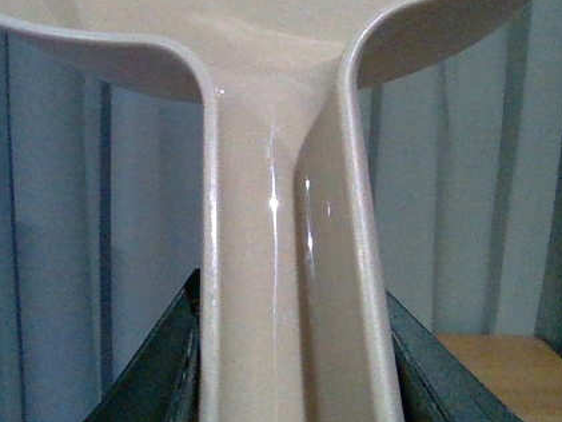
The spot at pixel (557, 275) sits 0.757 m from the camera.
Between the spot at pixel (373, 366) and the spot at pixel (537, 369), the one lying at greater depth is the spot at pixel (537, 369).
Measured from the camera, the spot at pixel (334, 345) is 0.085 m away.
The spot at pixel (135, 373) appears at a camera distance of 0.072 m.
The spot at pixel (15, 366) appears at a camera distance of 0.761 m.
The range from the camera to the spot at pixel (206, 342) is 0.077 m.
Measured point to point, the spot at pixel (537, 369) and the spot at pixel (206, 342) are 0.767 m apart.
